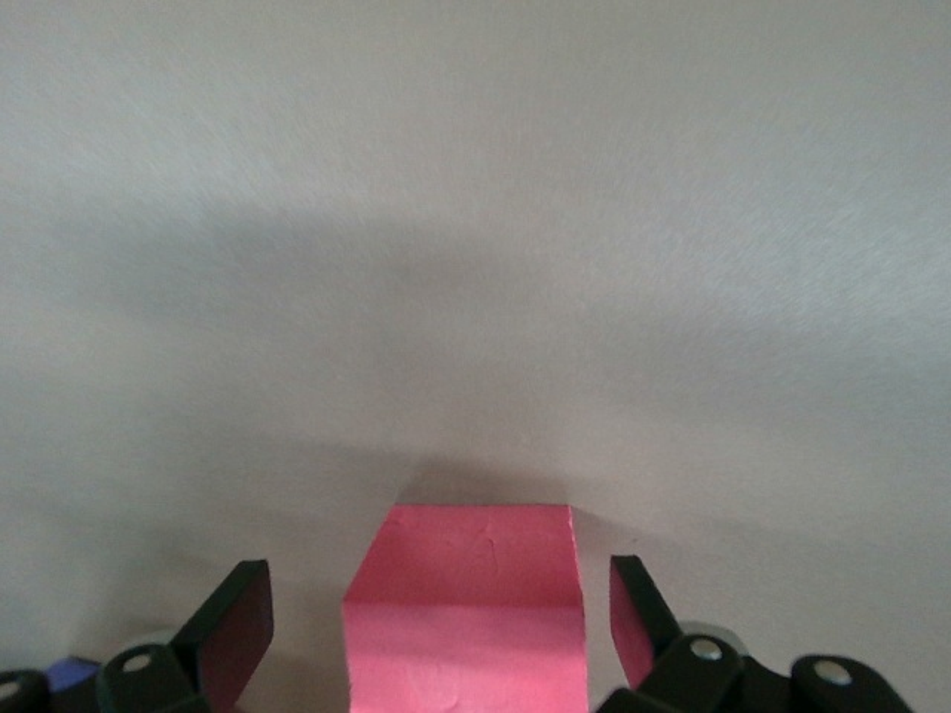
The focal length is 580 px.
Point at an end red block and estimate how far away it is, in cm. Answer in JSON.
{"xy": [462, 594], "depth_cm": 13.9}
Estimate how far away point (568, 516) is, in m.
0.187
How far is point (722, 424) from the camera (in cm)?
18.6
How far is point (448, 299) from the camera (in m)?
0.187
